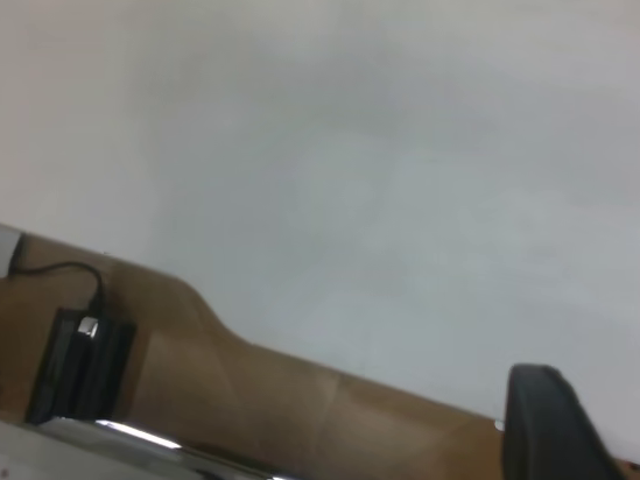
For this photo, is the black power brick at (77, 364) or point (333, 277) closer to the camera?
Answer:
point (333, 277)
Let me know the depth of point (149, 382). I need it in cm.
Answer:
138 cm
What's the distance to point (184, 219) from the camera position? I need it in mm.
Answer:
435 mm
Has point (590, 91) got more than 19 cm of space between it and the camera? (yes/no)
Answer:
yes
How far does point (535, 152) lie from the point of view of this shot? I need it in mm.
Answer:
418 mm
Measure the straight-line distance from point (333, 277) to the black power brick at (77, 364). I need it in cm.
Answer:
108 cm
